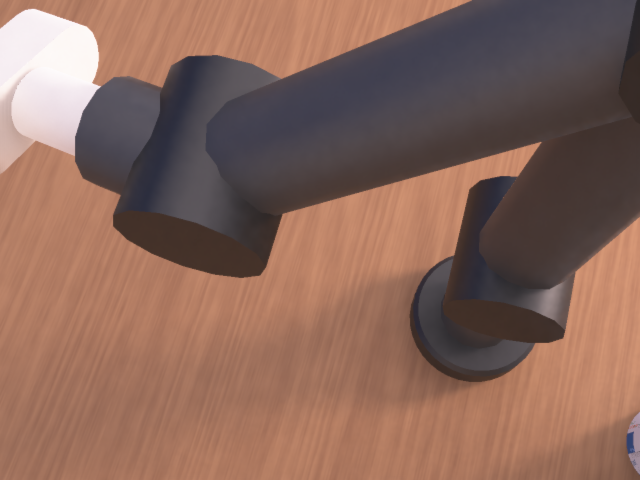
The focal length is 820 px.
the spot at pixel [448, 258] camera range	73 cm
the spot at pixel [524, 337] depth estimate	59 cm
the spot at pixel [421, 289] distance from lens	72 cm
